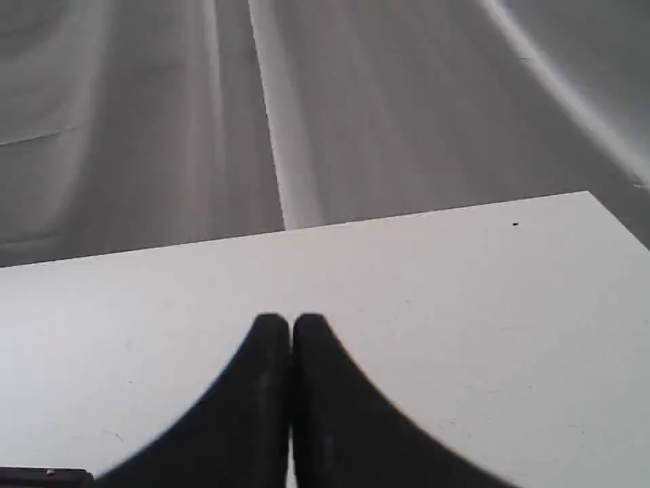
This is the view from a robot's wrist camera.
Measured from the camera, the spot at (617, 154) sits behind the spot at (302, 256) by 33 cm.
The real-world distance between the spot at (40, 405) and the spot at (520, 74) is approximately 78 cm.
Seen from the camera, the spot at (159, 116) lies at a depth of 96 cm.
